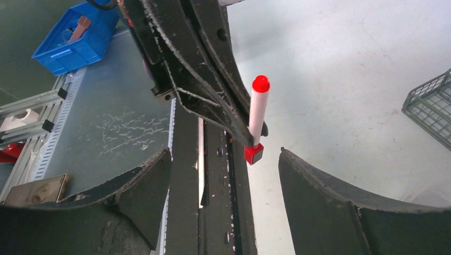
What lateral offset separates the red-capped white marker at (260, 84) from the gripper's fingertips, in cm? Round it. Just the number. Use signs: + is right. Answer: +2
